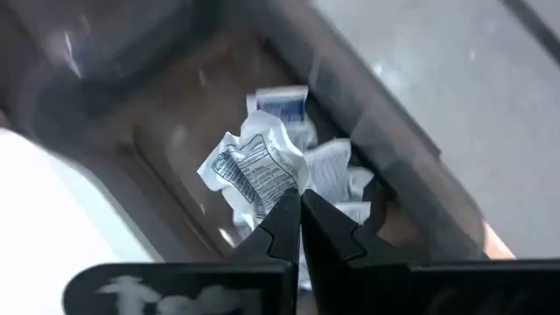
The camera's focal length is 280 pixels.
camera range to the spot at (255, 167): 14.1 cm
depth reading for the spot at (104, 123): 20.1 cm
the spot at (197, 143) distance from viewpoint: 20.8 cm
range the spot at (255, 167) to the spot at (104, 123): 13.0 cm
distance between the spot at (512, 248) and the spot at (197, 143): 25.9 cm
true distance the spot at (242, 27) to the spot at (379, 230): 18.3 cm
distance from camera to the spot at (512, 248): 22.3 cm
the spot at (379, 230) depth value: 21.2 cm
